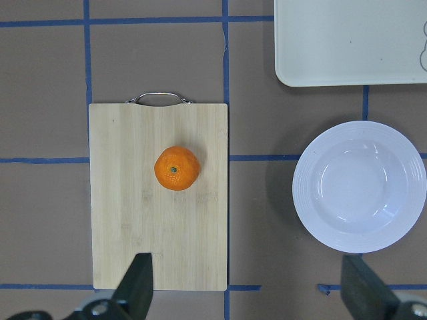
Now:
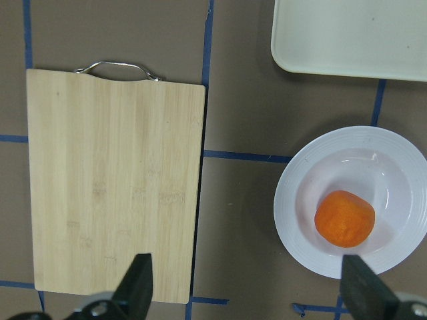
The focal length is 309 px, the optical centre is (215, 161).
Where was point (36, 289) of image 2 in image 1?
[94, 288]
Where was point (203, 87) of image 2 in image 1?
[226, 104]
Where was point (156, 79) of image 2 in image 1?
[189, 102]
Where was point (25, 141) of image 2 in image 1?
[86, 161]
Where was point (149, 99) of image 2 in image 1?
[183, 117]
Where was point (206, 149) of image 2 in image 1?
[231, 154]
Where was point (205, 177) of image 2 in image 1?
[232, 177]
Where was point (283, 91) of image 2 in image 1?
[288, 102]
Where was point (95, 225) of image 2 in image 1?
[144, 225]
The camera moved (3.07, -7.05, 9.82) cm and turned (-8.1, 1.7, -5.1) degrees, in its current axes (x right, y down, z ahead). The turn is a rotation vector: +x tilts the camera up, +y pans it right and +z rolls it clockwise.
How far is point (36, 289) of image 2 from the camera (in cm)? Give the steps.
In image 1: (94, 288)
Lens distortion: small
Corrected for the turn = (94, 288) rotated by (8.1, -1.7, 5.1) degrees = (80, 230)
Shift in y = 230 − 289 = -59 px
Pixels from centre = 230 − 161 = 69 px
Depth = (focal length × move down − pixels from centre × move ahead) ÷ shift = (309 × (-7.05) − 69 × 9.82) ÷ (-59) = (-2178.45 − 677.58) ÷ (-59) = -2856.03 ÷ (-59) = 48.4 cm
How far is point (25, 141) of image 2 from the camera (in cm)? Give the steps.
In image 1: (86, 161)
Lens distortion: small
Corrected for the turn = (86, 161) rotated by (8.1, -1.7, 5.1) degrees = (76, 105)
Shift in x = 76 − 25 = 51 px
Pixels from centre = 76 − 215 = -139 px
Depth = (focal length × move right − pixels from centre × move ahead) ÷ shift = (309 × 3.07 − (-139) × 9.82) ÷ 51 = (948.63 − (-1364.98)) ÷ 51 = 2313.61 ÷ 51 = 45.4 cm
